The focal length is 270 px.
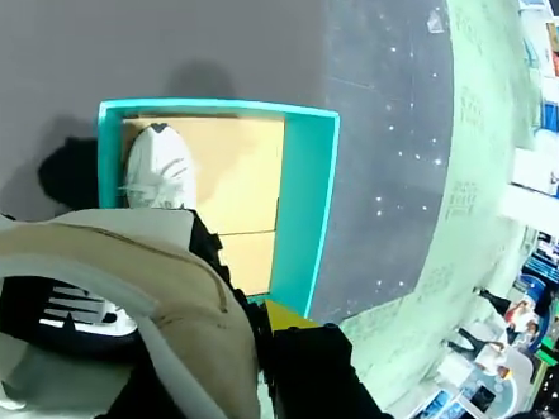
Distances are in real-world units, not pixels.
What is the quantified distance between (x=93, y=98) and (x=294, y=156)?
13.42 inches

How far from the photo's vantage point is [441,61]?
0.645 meters

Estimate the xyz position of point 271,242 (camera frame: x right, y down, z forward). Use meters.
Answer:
(-0.014, 0.063, 0.519)

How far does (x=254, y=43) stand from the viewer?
1.306 ft

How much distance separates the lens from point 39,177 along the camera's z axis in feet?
0.979

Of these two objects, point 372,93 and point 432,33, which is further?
point 432,33

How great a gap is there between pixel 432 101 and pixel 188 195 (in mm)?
722

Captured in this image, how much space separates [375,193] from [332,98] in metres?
0.292

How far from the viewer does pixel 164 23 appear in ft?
1.056

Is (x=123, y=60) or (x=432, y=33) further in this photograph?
(x=432, y=33)

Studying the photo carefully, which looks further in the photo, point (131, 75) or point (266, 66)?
point (266, 66)

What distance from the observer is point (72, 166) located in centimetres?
32.3

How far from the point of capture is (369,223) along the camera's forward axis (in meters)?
0.712

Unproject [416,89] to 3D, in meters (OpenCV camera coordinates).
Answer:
(0.383, -0.319, 0.612)

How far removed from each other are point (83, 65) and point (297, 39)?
37.5cm

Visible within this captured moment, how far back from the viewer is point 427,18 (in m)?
0.576

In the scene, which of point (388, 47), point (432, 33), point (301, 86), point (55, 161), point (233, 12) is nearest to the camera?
point (55, 161)

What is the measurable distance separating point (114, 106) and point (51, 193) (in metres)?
0.228

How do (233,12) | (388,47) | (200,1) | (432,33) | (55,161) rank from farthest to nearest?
(432,33) > (388,47) > (233,12) > (200,1) > (55,161)

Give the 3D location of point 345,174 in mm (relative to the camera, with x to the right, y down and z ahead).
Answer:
(150, -79, 594)

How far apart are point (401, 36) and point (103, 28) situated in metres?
0.671

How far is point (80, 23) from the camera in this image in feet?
0.839

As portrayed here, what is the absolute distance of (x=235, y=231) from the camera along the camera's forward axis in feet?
1.565
